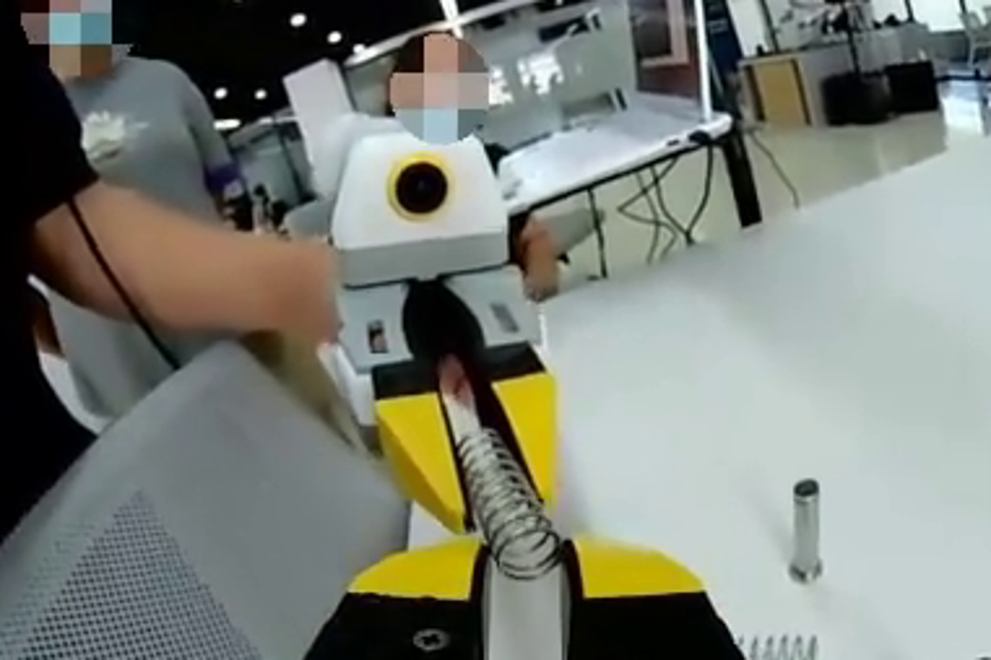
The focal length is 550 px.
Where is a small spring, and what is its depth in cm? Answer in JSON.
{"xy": [516, 526], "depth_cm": 12.1}
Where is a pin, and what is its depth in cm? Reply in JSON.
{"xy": [805, 533], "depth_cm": 18.9}
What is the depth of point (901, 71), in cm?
396.2
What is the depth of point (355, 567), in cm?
29.1
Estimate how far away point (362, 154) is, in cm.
21.5
